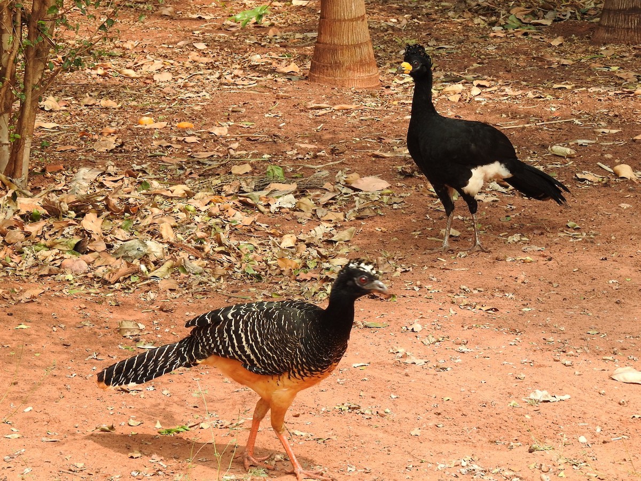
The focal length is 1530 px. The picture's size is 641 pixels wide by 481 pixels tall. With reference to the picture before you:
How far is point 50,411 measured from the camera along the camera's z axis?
29.9ft

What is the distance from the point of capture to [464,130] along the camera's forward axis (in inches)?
538

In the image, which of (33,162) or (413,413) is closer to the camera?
(413,413)

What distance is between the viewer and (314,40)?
2600 centimetres

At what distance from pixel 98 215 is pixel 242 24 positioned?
13.2 meters

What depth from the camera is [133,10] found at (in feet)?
93.2

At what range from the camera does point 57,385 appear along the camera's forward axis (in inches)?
382

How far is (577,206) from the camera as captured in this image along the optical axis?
598 inches

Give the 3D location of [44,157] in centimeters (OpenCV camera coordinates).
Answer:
(-310, -93, 1716)

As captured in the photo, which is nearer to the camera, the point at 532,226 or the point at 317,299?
the point at 317,299

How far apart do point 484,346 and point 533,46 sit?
14.4 m

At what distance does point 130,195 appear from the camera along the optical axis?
49.2 ft

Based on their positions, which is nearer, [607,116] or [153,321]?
[153,321]

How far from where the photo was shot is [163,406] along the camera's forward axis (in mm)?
9594

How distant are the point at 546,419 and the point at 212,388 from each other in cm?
228

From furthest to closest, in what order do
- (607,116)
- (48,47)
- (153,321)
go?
1. (607,116)
2. (48,47)
3. (153,321)

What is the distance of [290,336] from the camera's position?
820 cm

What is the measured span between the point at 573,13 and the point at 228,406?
61.4ft

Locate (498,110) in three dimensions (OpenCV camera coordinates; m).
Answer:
(2.32, -1.70, 19.92)

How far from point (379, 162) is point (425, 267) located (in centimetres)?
407

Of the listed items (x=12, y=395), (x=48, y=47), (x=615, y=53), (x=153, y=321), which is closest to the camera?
(x=12, y=395)

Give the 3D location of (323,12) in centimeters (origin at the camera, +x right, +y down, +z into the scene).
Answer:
(5, -320, 2142)

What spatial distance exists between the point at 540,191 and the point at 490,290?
1.94m
